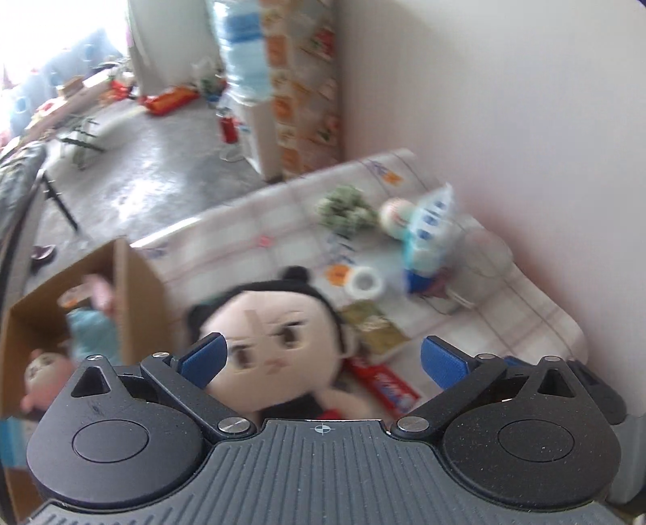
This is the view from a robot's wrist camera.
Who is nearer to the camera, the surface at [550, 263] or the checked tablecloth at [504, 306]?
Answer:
checked tablecloth at [504, 306]
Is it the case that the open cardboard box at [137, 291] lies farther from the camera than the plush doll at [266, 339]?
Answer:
Yes.
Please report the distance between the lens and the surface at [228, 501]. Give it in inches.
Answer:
1.6
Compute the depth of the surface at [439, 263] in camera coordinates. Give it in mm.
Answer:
329
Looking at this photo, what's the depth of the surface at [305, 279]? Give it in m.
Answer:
0.317
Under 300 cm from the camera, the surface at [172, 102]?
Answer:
Yes.
